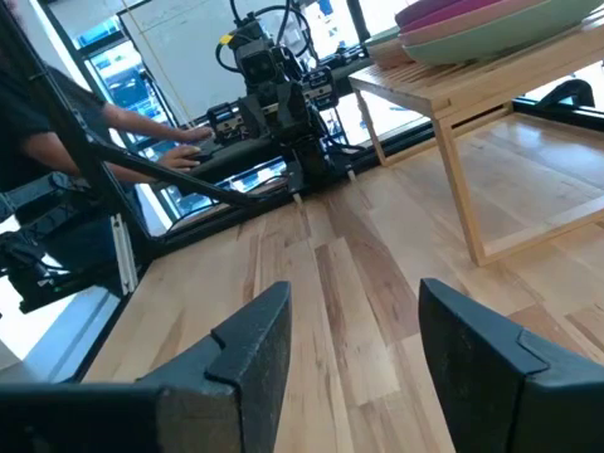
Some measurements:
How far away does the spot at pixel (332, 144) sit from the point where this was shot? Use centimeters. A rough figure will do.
Close to 82cm.
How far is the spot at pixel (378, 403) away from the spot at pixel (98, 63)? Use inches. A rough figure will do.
Close to 156in.
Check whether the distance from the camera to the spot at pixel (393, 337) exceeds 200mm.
yes
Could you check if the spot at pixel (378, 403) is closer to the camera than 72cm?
yes
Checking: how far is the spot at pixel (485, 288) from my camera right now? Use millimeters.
Its depth is about 356mm.
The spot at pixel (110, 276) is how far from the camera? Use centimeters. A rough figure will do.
82cm, roughly.
